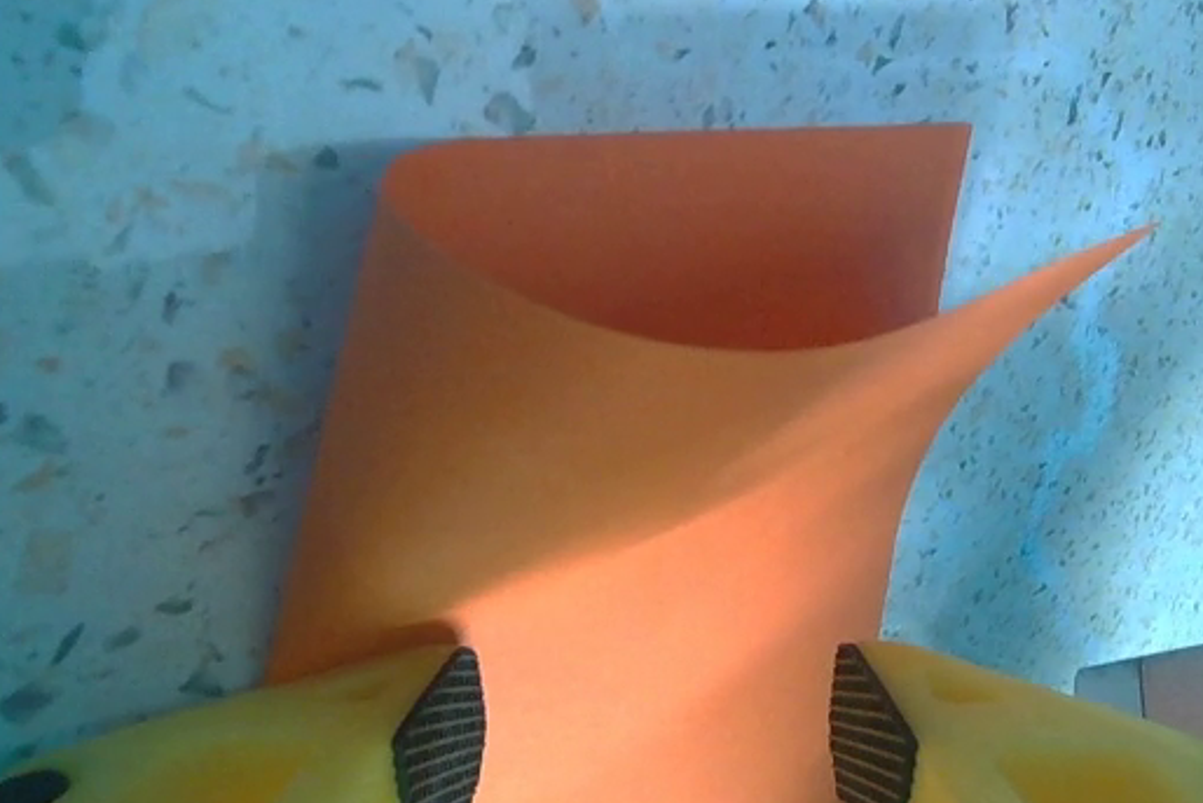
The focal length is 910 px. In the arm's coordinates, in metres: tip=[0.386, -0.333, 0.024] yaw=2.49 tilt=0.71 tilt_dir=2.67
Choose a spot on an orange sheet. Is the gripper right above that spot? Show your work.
Orange sheet: pixel (651, 371)
Where the gripper would land: (580, 621)
Offset right in the image ≈ 0.008 m
Offset up in the image ≈ 0.029 m
Image right, in the arm's axes = (cos(yaw), sin(yaw)) = (cos(2.49), sin(2.49)) = (-0.795, 0.606)
Image up, in the arm's axes = (-sin(yaw), cos(yaw)) = (-0.606, -0.795)
Move = offset right × image right + offset up × image up = 0.008 × (-0.795, 0.606) + 0.029 × (-0.606, -0.795) = (-0.024, -0.018) m
Goal = tip + move = (0.386, -0.333) + (-0.024, -0.018) = (0.362, -0.351) m
Length of the move = √((-0.024)² + (-0.018)²) = 0.030 m
Lined up (within 0.02 m)? 0.030 ≥ 0.02, so no
